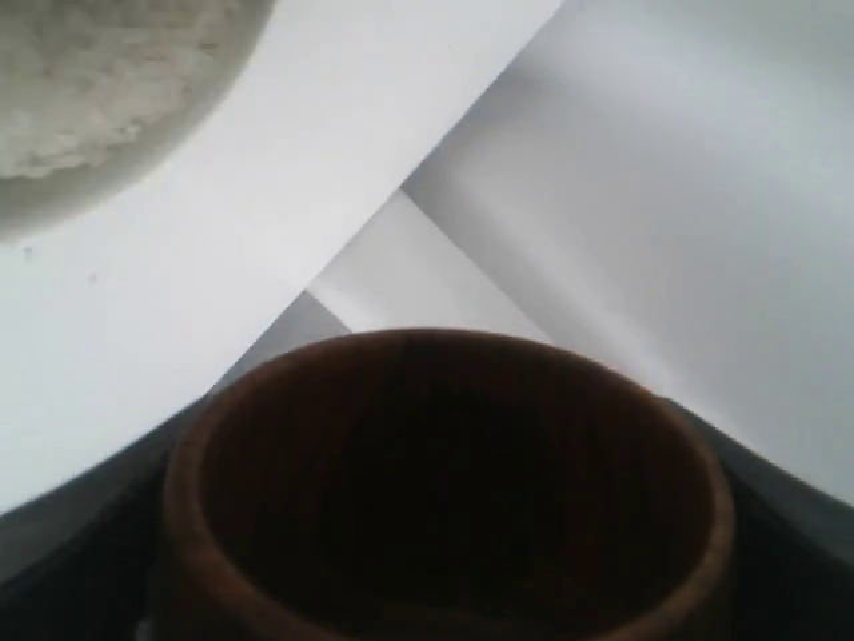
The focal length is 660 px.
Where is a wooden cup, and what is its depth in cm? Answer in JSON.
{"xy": [441, 496], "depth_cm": 12.5}
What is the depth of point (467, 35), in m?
0.34
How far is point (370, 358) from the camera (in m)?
0.12
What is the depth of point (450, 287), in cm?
37.9
